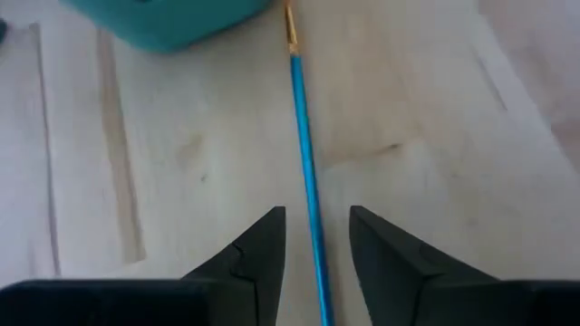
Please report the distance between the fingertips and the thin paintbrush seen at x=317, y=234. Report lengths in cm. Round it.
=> 1 cm
